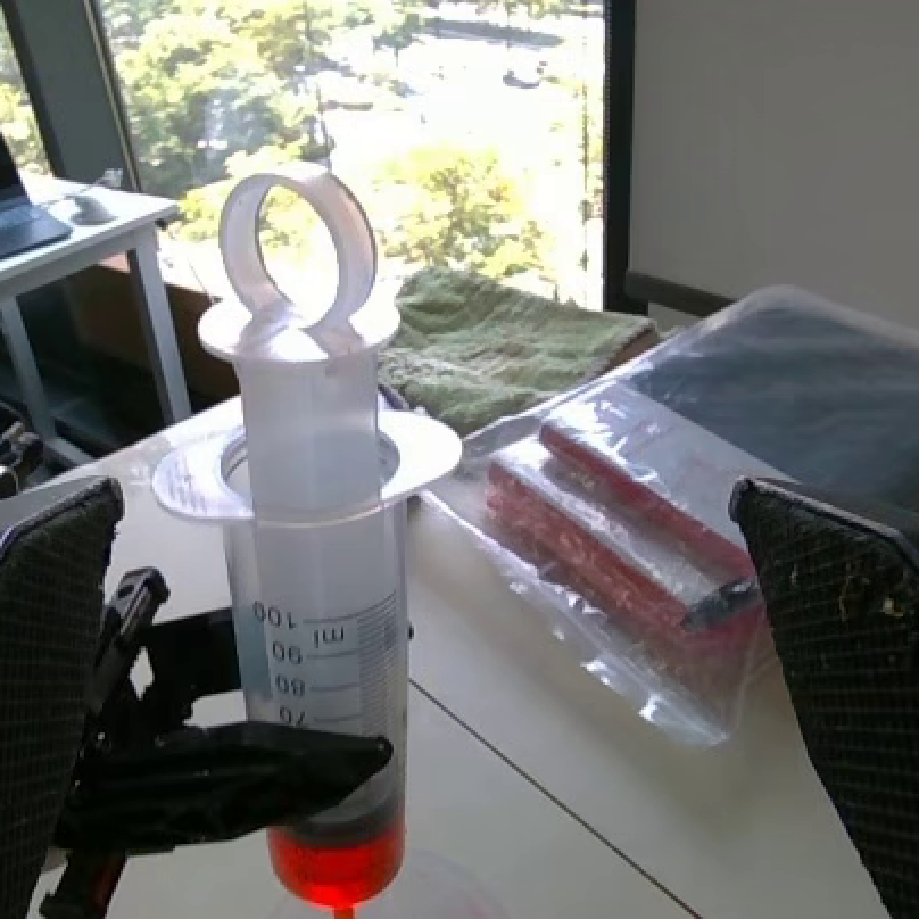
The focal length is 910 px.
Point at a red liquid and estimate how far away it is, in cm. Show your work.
Position in the image: (340, 876)
Edges: (275, 871), (400, 862)
Size in pixels = √((400 - 275)² + (871 - 862)²) = 125 px
Actual size ≈ 3.4 cm
Depth = focal length × actual size / size in pixels = 910 × 3.4 / 125 = 24.8 cm
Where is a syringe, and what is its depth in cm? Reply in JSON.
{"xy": [308, 490], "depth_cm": 18.6}
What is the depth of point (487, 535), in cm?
50.6
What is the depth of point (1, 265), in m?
1.202
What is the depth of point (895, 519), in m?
0.078
